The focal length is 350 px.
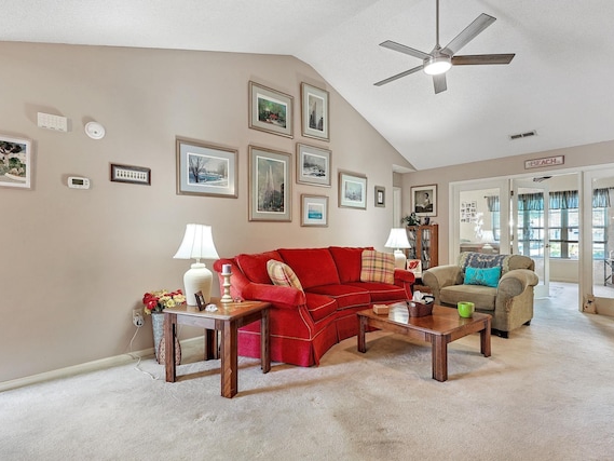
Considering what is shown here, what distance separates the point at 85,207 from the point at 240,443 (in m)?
2.18

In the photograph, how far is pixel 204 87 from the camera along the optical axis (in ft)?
11.8

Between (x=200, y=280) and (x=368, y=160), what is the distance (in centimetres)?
373

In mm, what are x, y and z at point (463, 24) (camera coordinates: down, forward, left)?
(-2067, 3516, -1568)

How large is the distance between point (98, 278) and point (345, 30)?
356 cm

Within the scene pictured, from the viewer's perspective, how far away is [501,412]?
2129 mm

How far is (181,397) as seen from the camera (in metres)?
2.35

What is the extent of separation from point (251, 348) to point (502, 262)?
3.20m

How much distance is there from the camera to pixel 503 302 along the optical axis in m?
3.63

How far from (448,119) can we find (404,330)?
342 centimetres

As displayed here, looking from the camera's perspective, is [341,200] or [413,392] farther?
[341,200]

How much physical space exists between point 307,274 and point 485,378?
1966mm

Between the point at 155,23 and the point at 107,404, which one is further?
the point at 155,23

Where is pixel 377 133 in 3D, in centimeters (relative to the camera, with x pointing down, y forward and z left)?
(-161, 581, -116)

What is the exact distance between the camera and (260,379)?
8.65ft

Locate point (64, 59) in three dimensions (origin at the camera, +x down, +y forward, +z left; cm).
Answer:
(-133, 274, 190)

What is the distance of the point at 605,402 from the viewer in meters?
2.26

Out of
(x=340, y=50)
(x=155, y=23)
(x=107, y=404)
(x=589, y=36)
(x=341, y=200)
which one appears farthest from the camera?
(x=341, y=200)

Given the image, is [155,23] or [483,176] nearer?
[155,23]

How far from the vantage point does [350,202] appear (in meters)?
5.29

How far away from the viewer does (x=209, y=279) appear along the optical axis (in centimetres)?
285

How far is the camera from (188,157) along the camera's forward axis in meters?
3.45

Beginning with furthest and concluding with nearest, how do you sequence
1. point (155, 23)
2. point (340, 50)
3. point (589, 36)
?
point (340, 50) → point (589, 36) → point (155, 23)
